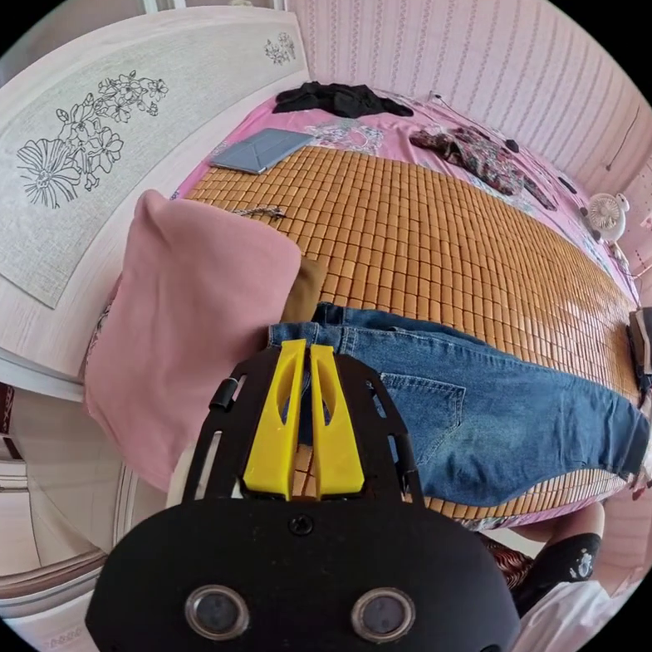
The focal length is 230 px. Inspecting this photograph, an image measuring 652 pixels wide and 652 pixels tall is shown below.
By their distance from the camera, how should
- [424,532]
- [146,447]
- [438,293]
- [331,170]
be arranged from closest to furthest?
1. [424,532]
2. [146,447]
3. [438,293]
4. [331,170]

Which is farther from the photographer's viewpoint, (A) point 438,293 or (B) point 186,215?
(A) point 438,293

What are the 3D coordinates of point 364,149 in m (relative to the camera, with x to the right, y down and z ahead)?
(0.122, -0.529, 0.587)

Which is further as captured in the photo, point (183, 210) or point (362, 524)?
point (183, 210)

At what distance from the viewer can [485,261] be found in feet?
1.401

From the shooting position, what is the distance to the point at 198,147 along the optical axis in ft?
1.570

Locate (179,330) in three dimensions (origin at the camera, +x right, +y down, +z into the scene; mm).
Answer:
(-138, 3, 195)

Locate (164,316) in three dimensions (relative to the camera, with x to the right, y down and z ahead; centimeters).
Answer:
(-16.1, -1.1, 20.0)

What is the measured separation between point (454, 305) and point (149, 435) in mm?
478

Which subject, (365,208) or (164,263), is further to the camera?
(365,208)

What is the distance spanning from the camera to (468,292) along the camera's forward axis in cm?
39.3

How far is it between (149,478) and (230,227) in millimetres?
271

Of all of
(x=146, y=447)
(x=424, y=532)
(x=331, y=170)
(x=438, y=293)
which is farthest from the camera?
(x=331, y=170)

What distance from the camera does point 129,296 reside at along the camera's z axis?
0.209m

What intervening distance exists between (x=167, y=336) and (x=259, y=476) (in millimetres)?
198

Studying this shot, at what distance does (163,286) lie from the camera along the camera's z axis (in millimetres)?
204

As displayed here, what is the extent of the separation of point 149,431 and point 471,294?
528 mm

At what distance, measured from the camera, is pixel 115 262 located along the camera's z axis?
1.148ft

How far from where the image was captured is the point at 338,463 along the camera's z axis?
64 millimetres

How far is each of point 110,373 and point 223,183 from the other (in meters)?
0.497

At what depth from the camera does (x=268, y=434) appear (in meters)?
0.070

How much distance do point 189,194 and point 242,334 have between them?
0.498 meters

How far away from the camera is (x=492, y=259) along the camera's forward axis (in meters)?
0.432
